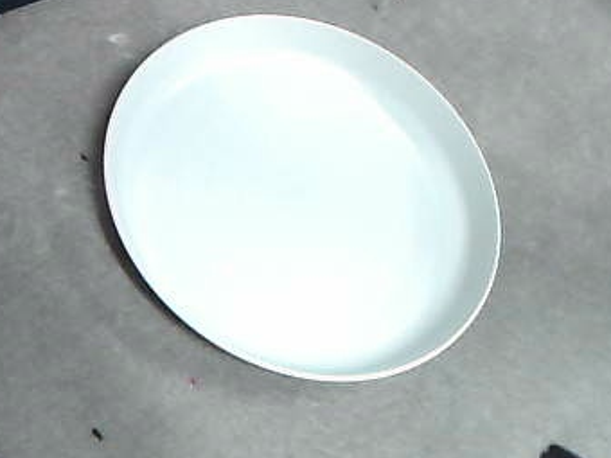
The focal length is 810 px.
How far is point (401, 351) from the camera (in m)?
0.354
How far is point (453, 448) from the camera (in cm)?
35.3
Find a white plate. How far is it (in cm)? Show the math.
Pixel: (301, 194)
Opposite edges: (156, 52), (448, 344)
Size in the image = √((448 − 156)² + (344 − 52)²) = 413 px
Physical size ≈ 18.6 cm
Distance = focal length × physical size ÷ size in the image = 810 × 18.6 ÷ 413 = 36.5 cm
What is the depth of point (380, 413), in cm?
34.9
